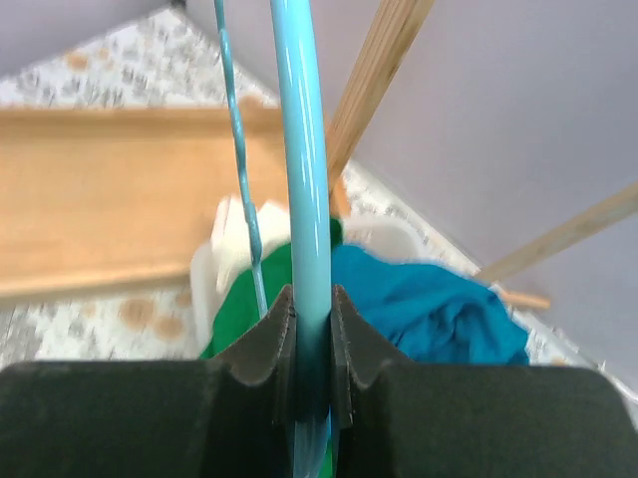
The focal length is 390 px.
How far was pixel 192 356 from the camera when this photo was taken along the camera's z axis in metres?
0.457

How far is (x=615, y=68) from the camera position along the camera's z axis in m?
0.343

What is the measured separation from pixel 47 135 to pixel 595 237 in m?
0.678

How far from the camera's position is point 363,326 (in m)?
0.101

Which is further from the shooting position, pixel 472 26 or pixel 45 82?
pixel 45 82

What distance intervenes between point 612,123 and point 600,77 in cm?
4.7

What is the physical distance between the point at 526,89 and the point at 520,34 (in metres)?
0.054

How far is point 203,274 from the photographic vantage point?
0.396 metres

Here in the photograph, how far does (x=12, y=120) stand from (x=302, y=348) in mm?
548

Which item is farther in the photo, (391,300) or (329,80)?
(329,80)

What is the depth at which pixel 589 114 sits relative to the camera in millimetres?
377

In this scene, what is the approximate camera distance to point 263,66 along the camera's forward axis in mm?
639

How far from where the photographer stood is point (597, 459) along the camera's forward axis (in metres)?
0.029

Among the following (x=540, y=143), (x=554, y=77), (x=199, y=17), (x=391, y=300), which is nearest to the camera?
(x=391, y=300)

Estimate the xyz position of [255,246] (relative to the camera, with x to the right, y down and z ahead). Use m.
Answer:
(-0.065, 0.003, 0.400)

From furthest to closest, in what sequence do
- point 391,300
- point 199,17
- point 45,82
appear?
point 199,17 > point 45,82 > point 391,300

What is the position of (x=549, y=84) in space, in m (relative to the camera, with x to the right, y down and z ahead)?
(0.229, -0.158, 0.384)

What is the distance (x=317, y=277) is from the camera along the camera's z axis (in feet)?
0.361

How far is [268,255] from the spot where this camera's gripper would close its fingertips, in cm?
25.8

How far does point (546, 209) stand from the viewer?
468 millimetres

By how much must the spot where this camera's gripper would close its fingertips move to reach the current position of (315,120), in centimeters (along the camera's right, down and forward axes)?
(0.0, -5.3, -4.2)

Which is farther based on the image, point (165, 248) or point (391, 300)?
point (165, 248)

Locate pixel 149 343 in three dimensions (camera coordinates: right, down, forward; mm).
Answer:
(-197, 116, 451)

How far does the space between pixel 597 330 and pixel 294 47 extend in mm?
612

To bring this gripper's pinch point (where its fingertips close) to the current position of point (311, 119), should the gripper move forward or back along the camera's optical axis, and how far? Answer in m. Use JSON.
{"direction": "back", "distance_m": 0.043}

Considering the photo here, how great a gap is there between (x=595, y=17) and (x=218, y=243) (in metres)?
0.397

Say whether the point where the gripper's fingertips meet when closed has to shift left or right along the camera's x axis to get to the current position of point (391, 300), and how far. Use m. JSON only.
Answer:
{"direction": "right", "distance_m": 0.062}
